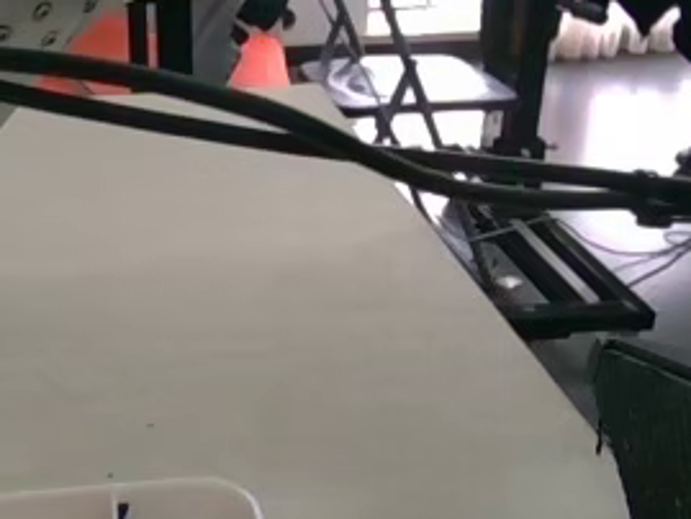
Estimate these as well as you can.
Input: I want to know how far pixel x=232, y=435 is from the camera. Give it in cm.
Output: Maybe 32.6 centimetres.
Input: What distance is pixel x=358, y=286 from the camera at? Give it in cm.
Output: Close to 43.1 centimetres.
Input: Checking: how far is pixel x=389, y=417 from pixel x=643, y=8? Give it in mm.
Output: ~146 millimetres
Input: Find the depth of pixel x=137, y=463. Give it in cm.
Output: Somewhere near 30.8 centimetres.
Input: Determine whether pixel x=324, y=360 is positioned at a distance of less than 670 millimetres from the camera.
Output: yep
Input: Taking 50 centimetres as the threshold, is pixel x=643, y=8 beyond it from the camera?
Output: nope
